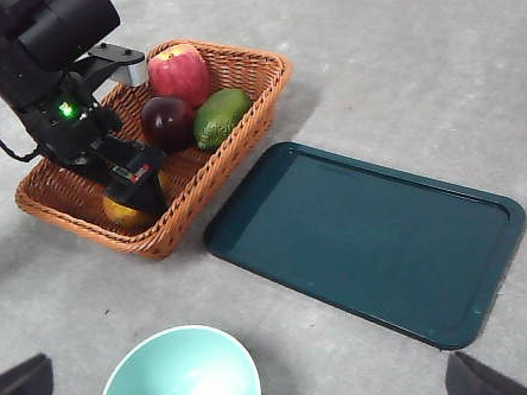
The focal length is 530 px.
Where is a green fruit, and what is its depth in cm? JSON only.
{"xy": [224, 107], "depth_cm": 56.2}
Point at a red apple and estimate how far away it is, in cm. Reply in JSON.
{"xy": [177, 70], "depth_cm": 59.3}
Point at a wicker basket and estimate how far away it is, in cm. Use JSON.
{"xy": [54, 195], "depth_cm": 57.4}
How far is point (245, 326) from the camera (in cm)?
47.0
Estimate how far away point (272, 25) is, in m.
0.748
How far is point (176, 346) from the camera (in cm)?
42.9
